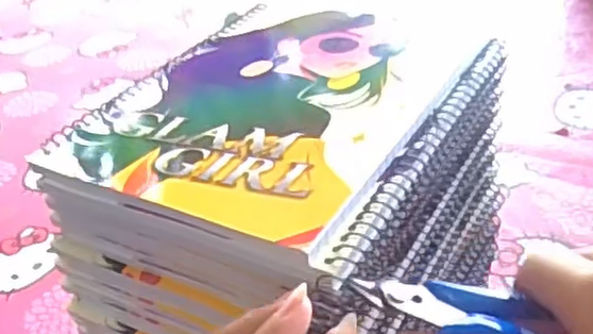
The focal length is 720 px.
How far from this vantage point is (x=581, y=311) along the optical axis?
22.7 centimetres

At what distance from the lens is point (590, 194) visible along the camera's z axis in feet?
2.040

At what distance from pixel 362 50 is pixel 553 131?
1.325 feet

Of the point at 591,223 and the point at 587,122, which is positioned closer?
the point at 591,223

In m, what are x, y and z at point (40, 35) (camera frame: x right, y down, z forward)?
(-0.386, -0.198, 1.078)

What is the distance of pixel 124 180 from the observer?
0.975ft

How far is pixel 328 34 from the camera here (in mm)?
396

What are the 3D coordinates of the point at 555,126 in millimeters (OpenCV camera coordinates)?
(258, -41, 720)

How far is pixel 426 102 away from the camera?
32.5 cm

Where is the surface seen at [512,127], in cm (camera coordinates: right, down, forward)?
(21.6, -4.0, 72.0)

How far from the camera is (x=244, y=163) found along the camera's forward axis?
0.299 meters

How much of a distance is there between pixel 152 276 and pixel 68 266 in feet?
0.187

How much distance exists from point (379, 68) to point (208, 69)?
9.0cm

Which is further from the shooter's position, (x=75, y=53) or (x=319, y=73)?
(x=75, y=53)

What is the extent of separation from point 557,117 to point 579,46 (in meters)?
0.165

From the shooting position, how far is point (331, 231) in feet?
0.861

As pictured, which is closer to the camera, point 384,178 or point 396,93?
point 384,178

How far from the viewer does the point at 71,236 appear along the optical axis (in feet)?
1.108

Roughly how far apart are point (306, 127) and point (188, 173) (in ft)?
0.189

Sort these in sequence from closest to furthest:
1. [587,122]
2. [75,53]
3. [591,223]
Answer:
[591,223] → [587,122] → [75,53]

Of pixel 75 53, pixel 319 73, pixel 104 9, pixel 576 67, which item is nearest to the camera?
pixel 319 73

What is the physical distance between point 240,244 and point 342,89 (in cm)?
11.0

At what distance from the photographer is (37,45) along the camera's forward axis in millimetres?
1050
